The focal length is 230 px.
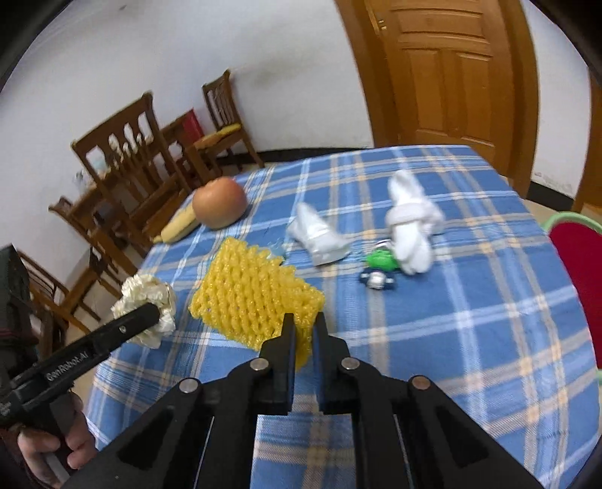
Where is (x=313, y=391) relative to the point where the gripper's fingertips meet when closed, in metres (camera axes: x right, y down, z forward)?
(0.007, 0.051, 0.010)

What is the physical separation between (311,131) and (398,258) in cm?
154.1

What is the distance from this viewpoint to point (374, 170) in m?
0.30

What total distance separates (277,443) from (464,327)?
6.00 inches

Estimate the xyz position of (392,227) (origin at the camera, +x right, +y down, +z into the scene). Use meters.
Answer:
(0.076, -0.028, 0.181)

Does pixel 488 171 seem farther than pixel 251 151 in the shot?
No

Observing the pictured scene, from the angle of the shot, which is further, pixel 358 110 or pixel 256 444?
pixel 358 110

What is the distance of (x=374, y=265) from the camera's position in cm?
17.8

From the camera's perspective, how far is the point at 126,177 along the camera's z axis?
2.305 feet

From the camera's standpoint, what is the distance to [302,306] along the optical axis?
0.12m

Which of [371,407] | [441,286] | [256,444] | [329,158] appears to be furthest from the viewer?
[329,158]

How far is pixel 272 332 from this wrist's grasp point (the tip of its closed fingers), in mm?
19

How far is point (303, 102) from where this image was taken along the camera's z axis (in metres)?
1.25

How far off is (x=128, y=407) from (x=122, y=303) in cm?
12.7

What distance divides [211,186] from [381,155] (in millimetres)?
257

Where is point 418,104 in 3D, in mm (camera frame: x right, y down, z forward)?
(719, -971, 1043)

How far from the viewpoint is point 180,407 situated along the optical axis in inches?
2.05

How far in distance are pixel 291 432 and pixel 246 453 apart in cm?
10.4

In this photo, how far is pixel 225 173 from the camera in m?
2.06

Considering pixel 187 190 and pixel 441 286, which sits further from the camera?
pixel 187 190

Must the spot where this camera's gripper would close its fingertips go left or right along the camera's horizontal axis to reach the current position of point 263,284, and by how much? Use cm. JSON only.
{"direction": "left", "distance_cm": 2.2}

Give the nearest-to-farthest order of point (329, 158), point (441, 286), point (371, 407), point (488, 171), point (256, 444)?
1. point (371, 407)
2. point (256, 444)
3. point (441, 286)
4. point (488, 171)
5. point (329, 158)

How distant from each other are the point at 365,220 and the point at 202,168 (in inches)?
50.80

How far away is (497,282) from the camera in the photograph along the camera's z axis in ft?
0.46

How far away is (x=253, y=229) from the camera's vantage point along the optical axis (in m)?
0.28

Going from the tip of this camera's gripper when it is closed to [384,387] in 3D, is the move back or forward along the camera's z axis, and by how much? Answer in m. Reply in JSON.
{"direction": "back", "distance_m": 0.066}

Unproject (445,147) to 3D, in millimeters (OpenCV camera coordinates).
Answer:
(244, -194, 301)
